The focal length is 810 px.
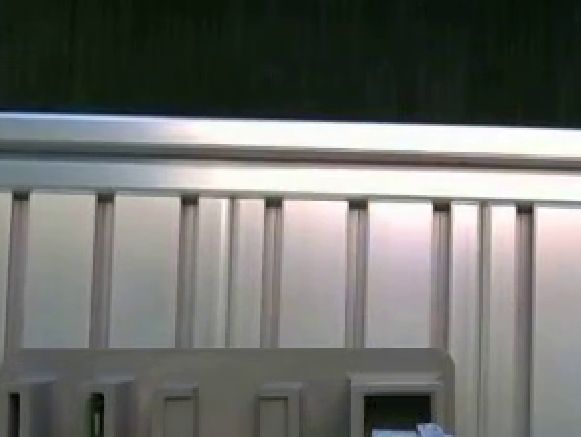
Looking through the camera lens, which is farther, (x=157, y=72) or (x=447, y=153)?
(x=157, y=72)

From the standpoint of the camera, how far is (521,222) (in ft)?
1.238

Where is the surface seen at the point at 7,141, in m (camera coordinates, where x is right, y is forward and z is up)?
(-0.131, 0.400, 0.035)

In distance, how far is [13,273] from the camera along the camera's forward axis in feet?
1.292

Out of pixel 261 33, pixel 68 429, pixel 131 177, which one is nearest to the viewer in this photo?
pixel 68 429

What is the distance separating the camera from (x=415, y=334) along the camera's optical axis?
0.371 metres

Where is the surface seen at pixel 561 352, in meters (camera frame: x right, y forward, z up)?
(0.128, 0.364, -0.063)

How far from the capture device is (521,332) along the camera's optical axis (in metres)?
0.368

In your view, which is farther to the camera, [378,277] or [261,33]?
[261,33]

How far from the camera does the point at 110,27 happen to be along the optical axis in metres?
1.282

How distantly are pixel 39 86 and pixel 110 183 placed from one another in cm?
94.6

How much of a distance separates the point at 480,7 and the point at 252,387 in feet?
3.304

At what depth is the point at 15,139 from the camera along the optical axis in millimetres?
399

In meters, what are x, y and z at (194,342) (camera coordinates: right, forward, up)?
(-0.044, 0.378, -0.058)

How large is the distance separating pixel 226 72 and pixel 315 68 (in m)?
0.134

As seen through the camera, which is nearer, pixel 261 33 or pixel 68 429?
pixel 68 429

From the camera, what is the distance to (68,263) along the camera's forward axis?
1.278 ft

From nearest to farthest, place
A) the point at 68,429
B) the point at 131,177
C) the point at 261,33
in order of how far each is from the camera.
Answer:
1. the point at 68,429
2. the point at 131,177
3. the point at 261,33

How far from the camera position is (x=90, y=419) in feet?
1.145

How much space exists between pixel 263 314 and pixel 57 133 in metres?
0.129

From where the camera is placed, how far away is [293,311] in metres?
0.376

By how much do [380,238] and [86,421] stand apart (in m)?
0.154

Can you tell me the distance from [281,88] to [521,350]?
91.9 cm
